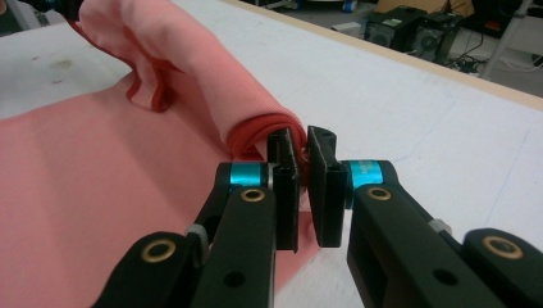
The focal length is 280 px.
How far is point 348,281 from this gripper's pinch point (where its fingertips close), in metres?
0.101

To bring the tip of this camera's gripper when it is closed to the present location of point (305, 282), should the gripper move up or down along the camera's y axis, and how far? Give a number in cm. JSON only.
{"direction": "down", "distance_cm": 7.3}

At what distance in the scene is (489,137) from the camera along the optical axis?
27.1 centimetres

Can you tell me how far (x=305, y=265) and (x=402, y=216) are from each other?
0.422 feet

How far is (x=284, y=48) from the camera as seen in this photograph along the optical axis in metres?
0.424

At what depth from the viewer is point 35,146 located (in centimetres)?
26.0

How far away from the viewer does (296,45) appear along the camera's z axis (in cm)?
43.0

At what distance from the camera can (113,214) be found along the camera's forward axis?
0.667 ft

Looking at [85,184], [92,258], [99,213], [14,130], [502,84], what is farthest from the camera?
[502,84]

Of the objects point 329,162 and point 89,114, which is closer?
point 329,162

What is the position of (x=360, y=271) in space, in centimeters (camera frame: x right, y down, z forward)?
(2.4, 3.1, 7.3)

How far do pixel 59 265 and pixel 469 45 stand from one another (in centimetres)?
230.5

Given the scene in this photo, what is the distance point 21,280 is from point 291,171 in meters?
0.195

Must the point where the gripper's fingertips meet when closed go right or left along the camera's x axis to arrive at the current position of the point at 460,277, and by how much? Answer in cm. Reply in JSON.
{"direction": "right", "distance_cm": 2.3}

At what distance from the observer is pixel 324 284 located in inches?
6.69

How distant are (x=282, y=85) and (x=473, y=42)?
2095mm

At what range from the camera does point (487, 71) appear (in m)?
1.514

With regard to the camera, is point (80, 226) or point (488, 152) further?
point (488, 152)

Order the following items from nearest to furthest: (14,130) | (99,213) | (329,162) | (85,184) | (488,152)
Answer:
(329,162)
(99,213)
(85,184)
(488,152)
(14,130)

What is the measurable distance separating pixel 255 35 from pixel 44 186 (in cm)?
36.4

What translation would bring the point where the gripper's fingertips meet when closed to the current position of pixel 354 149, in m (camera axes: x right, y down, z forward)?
(0.068, -0.010, 0.146)

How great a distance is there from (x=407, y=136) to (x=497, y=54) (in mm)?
1636

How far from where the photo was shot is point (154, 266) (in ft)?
0.172

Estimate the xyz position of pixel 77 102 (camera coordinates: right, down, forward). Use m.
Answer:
(-0.222, -0.059, 0.316)

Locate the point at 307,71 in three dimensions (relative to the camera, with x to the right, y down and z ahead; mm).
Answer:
(49, -109, 368)

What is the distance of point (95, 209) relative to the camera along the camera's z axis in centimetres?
20.7

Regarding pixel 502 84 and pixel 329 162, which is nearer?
pixel 329 162
